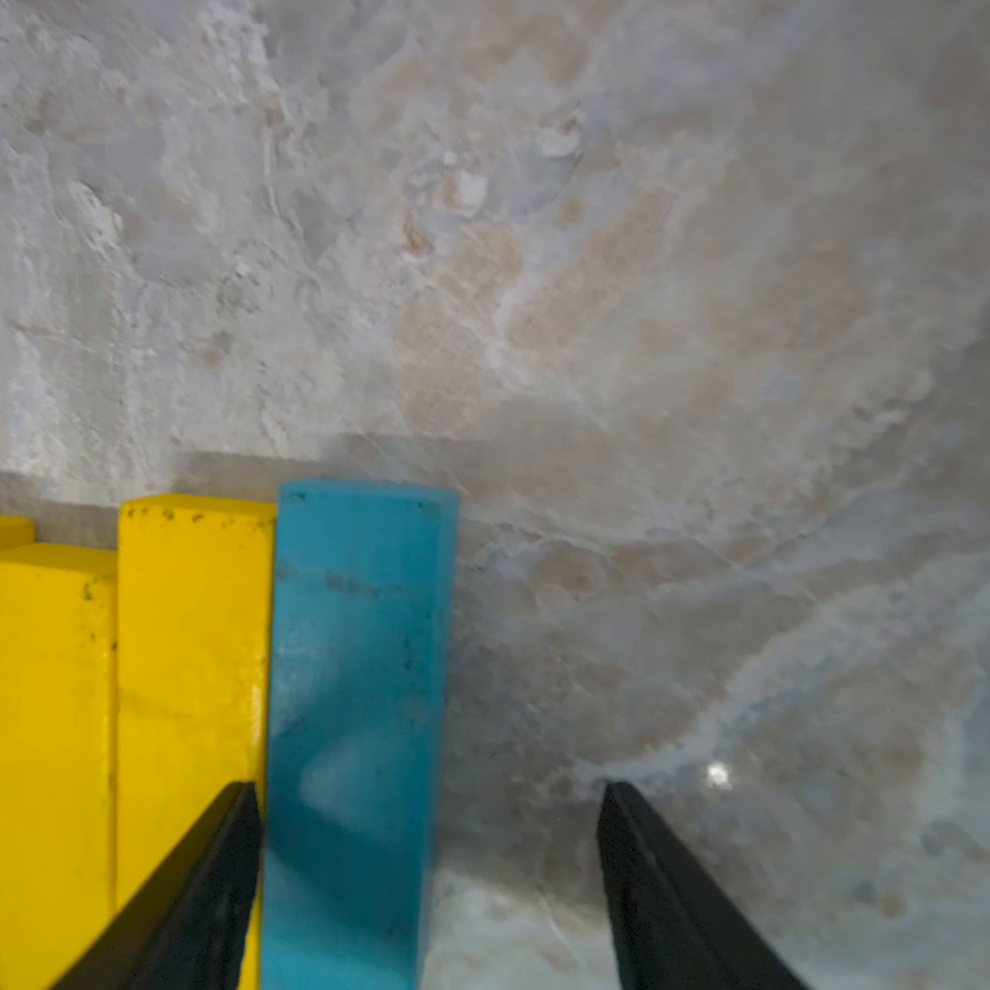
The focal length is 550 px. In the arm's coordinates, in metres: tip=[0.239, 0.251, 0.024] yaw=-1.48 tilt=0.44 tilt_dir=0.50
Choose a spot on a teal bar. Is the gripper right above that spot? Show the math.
Teal bar: pixel (355, 685)
Where the gripper would land: (439, 813)
Gap right in the picture: about -0.014 m
Gap up in the picture: about 0.020 m
Picture right, in the arm's axes = (cos(yaw), sin(yaw)) = (cos(-1.48), sin(-1.48)) = (0.091, -0.996)
Picture up, in the arm's axes = (-sin(yaw), cos(yaw)) = (0.996, 0.091)
Move = gap right * picture right + gap up * picture up = -0.014 * (0.091, -0.996) + 0.020 * (0.996, 0.091) = (0.019, 0.016) m
New position = tip + move = (0.239, 0.251) + (0.019, 0.016) = (0.258, 0.267) m
Distance to move = sqrt(0.019^2 + 0.016^2) = 0.025 m
Lined up (within 0.02 m)? 0.025 >= 0.02, so no
